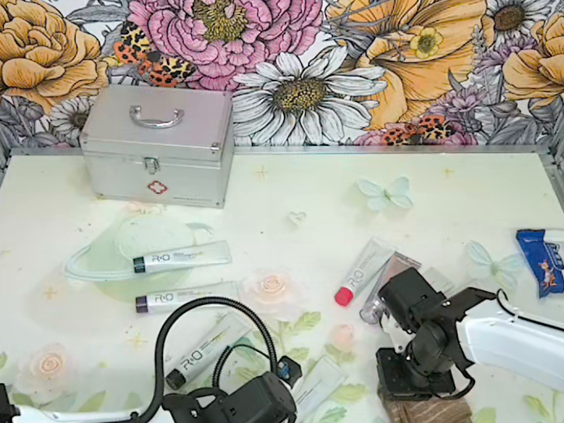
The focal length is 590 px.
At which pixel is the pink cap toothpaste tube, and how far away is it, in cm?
(376, 254), 106.6 cm
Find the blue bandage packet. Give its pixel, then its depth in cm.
(547, 264), 101.9 cm
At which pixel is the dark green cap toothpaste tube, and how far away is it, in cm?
(195, 256), 105.4 cm
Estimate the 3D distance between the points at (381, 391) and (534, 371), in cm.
27.0
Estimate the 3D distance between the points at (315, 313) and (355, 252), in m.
0.151
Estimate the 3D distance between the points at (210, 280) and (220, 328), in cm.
10.2
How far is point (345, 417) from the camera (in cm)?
88.6
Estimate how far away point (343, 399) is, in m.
0.904
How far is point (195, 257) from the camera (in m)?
1.052
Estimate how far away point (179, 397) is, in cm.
63.8
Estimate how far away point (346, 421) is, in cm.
88.3
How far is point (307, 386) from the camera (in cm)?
90.0
